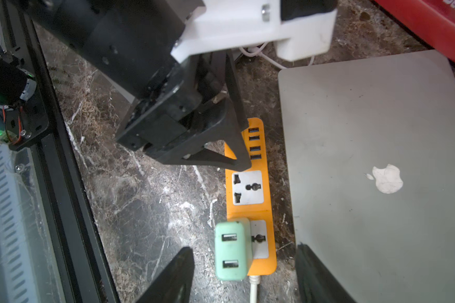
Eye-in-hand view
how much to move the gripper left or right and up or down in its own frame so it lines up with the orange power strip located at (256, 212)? You'd move 0.012 m right and 0.046 m down.
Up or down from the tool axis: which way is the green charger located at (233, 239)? Move the gripper down.
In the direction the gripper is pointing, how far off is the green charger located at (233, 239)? Looks like 0.035 m.
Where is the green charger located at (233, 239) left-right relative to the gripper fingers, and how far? Something like 0.009 m left.
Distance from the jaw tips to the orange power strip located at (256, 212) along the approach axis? Estimated 0.079 m.
